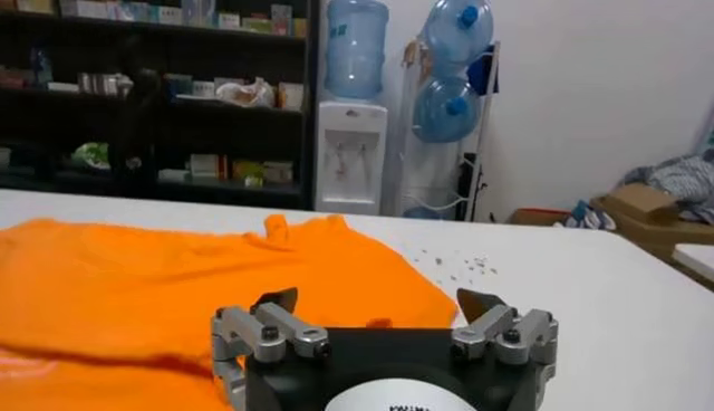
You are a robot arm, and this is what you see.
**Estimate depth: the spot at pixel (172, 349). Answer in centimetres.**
29.3 cm or so.

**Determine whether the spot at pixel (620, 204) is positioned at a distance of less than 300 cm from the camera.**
Yes.

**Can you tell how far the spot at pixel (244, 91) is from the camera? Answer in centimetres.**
157.6 cm.

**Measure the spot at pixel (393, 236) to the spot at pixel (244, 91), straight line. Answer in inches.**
Best guess: 50.8 in.

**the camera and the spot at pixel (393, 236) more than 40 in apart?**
No.

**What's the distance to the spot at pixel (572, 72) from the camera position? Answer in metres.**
Somewhere near 1.875 m.

